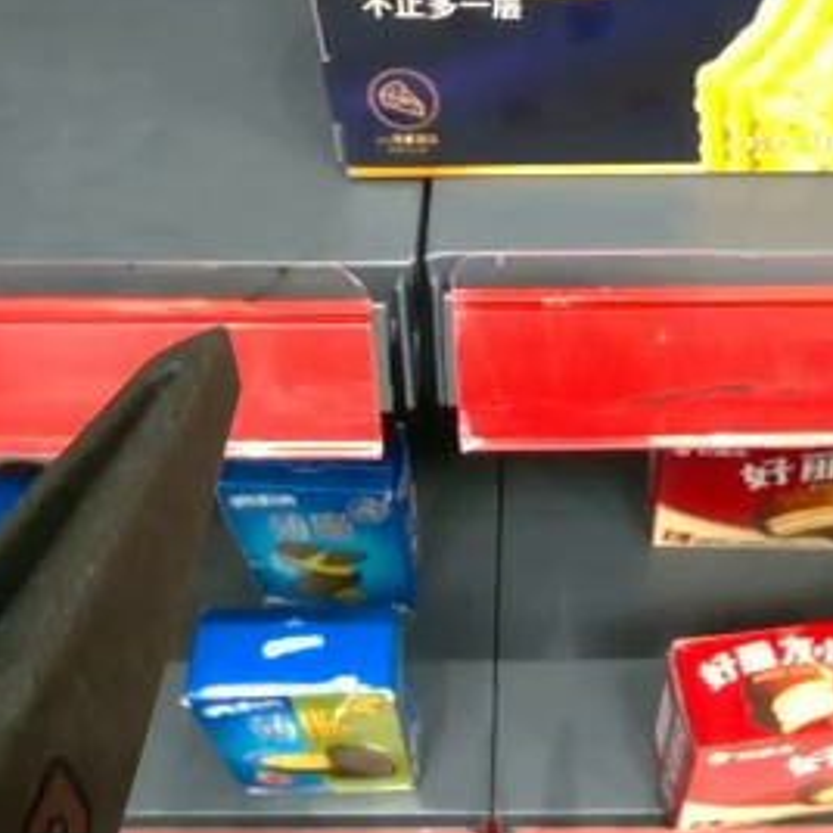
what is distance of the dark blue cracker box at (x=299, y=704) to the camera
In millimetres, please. 472 mm
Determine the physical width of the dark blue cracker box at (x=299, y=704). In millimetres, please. 102 mm
